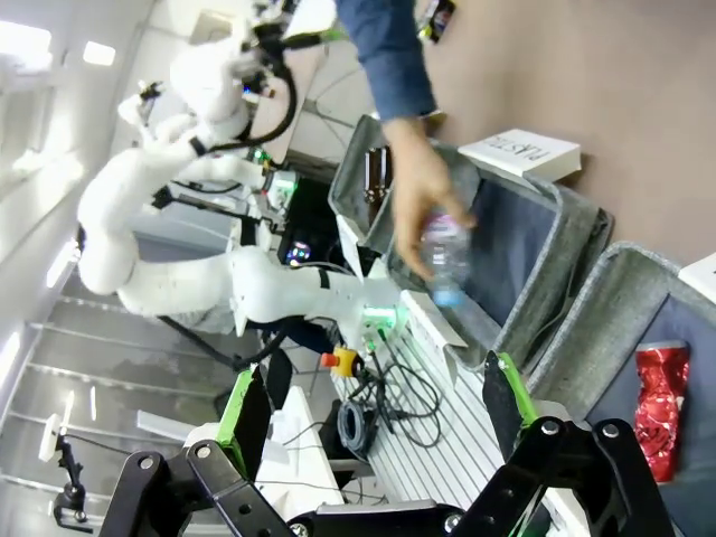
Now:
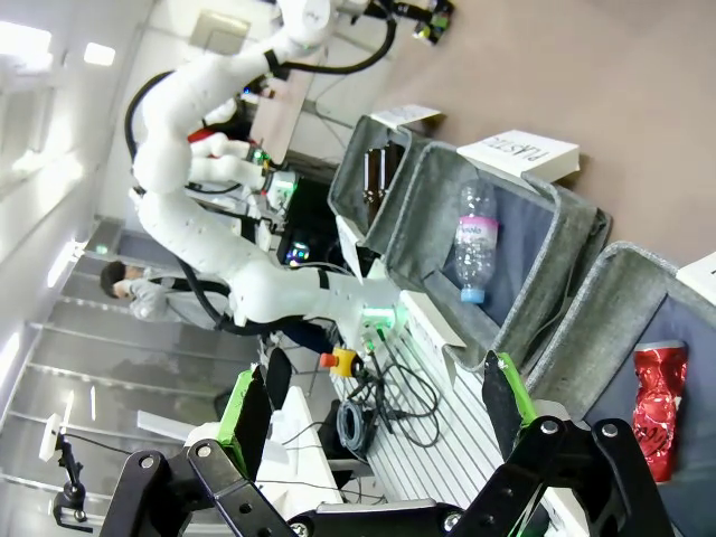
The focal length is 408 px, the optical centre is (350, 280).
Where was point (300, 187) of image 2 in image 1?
[301, 186]
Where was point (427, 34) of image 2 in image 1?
[429, 33]
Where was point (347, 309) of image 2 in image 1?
[348, 309]
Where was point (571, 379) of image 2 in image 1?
[572, 380]
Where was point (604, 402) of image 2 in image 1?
[606, 402]
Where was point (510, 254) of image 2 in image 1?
[512, 254]
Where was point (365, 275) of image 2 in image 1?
[366, 275]
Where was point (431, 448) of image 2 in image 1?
[432, 448]
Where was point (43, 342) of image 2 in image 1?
[43, 342]
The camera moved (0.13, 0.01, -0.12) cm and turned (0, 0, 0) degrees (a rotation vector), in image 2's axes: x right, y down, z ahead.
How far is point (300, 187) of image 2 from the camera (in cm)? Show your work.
In image 1: (301, 186)
Lens distortion: small
With the camera's turn undone = (301, 186) rotated by (0, 0, 0) degrees = (301, 186)
Parallax in x = 301 - 300 = 1 px, too small to triangulate
Depth by eye ≈ 186.8 cm
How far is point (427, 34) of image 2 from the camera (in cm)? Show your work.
In image 1: (429, 33)
Lens distortion: too large to triangulate
Depth by eye ≈ 74.2 cm
